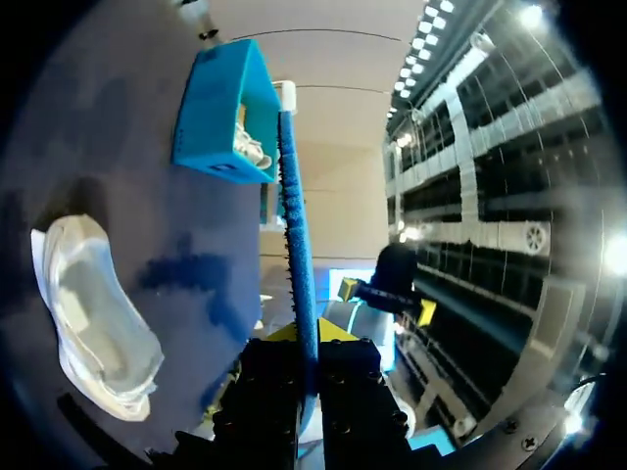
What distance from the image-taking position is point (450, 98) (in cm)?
354.2

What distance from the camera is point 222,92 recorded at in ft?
0.956

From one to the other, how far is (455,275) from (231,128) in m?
5.556

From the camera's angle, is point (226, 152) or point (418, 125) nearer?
point (226, 152)

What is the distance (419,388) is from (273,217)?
641.4 centimetres

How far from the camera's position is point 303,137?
8.003 ft

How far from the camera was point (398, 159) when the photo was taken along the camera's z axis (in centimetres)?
637.7

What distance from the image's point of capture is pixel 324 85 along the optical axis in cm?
187.0

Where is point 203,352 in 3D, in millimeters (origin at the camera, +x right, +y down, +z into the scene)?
(-286, 296, 436)

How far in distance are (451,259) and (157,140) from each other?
225.63 inches

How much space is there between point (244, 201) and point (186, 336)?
1.768 feet

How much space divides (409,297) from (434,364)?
231.34 inches

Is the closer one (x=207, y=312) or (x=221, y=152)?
(x=221, y=152)

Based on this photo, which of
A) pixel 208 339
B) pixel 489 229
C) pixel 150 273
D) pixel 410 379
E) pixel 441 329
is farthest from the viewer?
pixel 410 379

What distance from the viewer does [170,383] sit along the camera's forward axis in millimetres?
277

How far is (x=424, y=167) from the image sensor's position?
17.343ft

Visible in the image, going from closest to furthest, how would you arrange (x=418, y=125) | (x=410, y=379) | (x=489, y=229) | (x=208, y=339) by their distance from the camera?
(x=208, y=339)
(x=489, y=229)
(x=410, y=379)
(x=418, y=125)

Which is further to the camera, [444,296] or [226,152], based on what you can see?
[444,296]

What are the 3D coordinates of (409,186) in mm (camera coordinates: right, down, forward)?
(3192, -1754, 6105)

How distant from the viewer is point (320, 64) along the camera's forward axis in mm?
1548

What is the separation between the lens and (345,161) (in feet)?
8.092

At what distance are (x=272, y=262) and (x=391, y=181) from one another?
5.633 metres

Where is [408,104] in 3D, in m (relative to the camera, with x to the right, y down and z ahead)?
(3.177, -4.473, 5.203)
